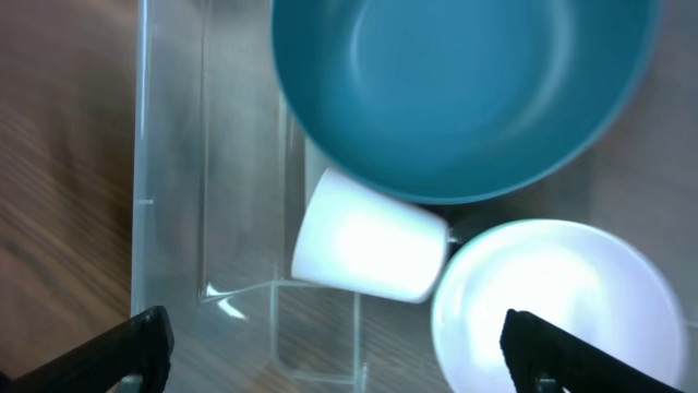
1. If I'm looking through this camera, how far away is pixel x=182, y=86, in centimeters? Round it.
~31 cm.
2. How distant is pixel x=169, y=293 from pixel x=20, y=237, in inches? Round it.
~7 in.
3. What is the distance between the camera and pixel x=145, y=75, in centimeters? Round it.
~31 cm.
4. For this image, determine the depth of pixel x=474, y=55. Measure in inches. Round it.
~9 in.
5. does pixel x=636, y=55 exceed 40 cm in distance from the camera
No.
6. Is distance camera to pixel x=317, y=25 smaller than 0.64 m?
Yes.
